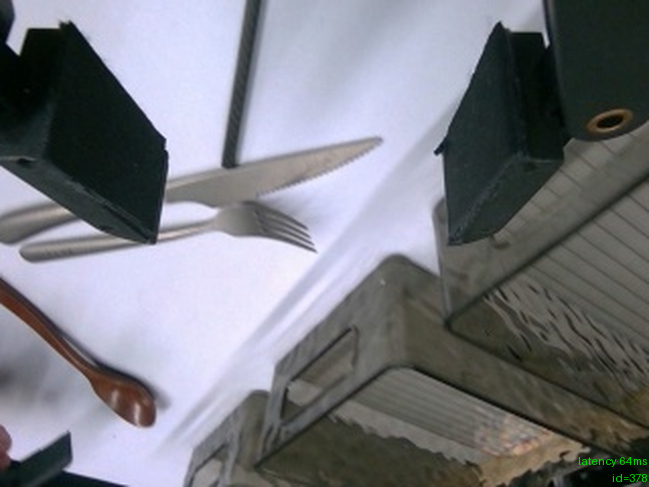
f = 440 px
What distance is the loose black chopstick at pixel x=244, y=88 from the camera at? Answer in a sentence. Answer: The loose black chopstick at pixel x=244, y=88 is at a depth of 19.9 centimetres.
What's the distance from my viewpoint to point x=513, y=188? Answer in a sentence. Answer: In this image, the depth of point x=513, y=188 is roughly 7.3 centimetres.
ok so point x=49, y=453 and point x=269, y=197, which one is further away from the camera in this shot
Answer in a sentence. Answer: Comparing point x=269, y=197 and point x=49, y=453, the more distant object is point x=49, y=453.
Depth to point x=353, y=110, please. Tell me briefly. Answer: The scene depth at point x=353, y=110 is 20.3 centimetres.
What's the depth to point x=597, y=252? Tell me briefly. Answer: In camera coordinates, point x=597, y=252 has a depth of 23.9 centimetres.
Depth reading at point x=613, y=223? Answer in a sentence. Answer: Relative to the camera, point x=613, y=223 sits at a depth of 22.6 centimetres.
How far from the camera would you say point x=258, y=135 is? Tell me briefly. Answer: From the lens, point x=258, y=135 is about 21.6 centimetres away.
